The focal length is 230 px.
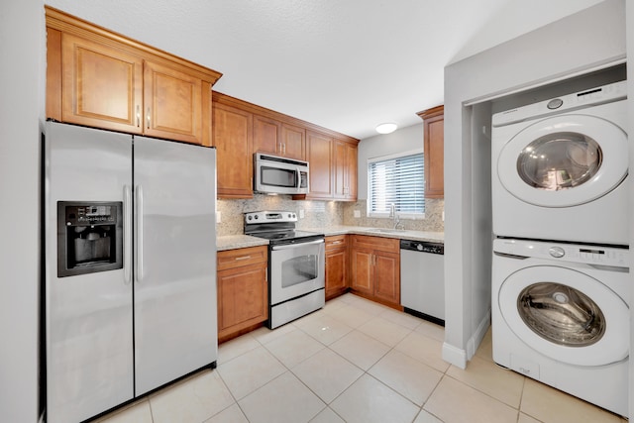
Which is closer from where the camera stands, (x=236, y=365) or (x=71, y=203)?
(x=71, y=203)

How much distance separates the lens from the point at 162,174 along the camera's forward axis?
5.18 ft

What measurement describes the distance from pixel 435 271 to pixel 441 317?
1.54 ft

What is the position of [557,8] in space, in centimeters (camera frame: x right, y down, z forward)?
(137, -116, 133)

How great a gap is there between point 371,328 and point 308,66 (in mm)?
2521

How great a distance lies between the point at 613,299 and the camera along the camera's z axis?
1.31 metres

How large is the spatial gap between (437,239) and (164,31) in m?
2.79

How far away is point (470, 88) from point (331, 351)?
7.87 feet

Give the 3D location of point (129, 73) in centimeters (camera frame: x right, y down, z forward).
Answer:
(-130, -95, 162)

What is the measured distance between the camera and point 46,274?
49.8 inches

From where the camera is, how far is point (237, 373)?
1775 mm

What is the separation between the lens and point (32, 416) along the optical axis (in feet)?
3.81

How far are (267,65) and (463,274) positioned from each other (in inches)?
89.3

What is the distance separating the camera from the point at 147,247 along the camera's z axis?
5.00 feet

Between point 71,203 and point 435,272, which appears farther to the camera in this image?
point 435,272

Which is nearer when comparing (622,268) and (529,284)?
(622,268)

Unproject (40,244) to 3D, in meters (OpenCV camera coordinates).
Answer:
(-1.50, 0.18, 1.27)

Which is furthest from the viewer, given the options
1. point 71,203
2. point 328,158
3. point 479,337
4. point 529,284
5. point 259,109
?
point 328,158

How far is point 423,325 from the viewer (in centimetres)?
247

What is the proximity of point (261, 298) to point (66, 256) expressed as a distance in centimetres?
147

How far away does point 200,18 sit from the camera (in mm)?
1404

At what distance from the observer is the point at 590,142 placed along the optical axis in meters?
1.42

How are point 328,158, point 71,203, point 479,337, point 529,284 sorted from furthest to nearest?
point 328,158 > point 479,337 > point 529,284 > point 71,203
